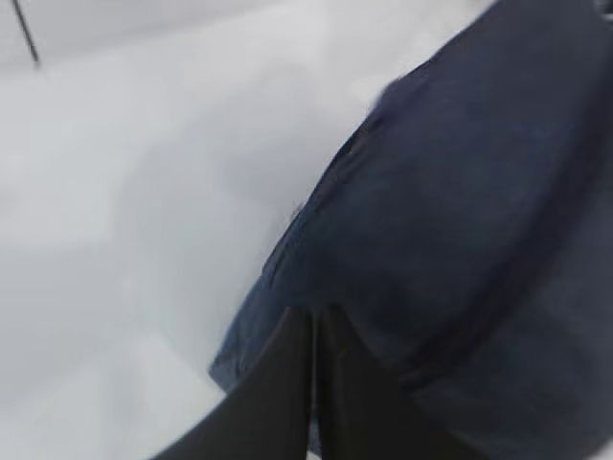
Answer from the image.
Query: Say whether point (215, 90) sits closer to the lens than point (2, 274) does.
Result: Nope.
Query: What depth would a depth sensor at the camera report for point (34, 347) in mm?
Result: 279 mm.
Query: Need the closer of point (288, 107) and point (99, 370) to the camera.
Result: Point (99, 370).
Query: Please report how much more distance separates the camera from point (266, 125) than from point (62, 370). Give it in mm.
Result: 130 mm.
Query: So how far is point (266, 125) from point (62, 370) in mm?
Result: 236 mm.
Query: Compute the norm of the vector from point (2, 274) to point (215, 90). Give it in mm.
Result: 220 mm.
